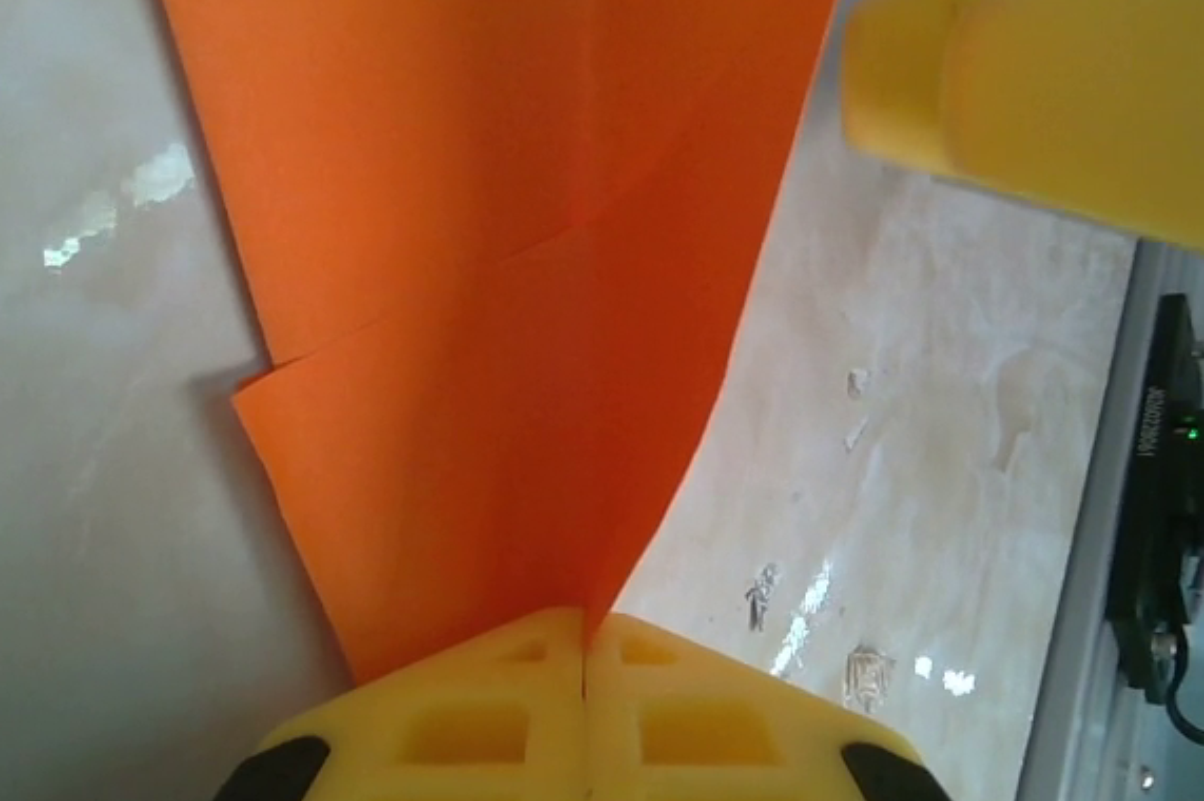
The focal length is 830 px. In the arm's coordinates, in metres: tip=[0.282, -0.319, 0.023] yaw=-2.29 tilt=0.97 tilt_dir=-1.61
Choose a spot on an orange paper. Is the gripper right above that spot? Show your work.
Orange paper: at (500, 70)
Where the gripper would land: (533, 640)
Error right in the image: about -0.010 m
Error up in the image: about 0.066 m
Image right, in the arm's axes = (cos(yaw), sin(yaw)) = (cos(-2.29), sin(-2.29)) = (-0.659, -0.752)
Image up, in the arm's axes = (-sin(yaw), cos(yaw)) = (0.752, -0.659)
Move = error right * image right + error up * image up = -0.010 * (-0.659, -0.752) + 0.066 * (0.752, -0.659) = (0.056, -0.036) m
Target = tip + move = (0.282, -0.319) + (0.056, -0.036) = (0.338, -0.355) m
Distance to move = sqrt(0.056^2 + (-0.036)^2) = 0.067 m
Lined up (within 0.02 m)? 0.067 >= 0.02, so no
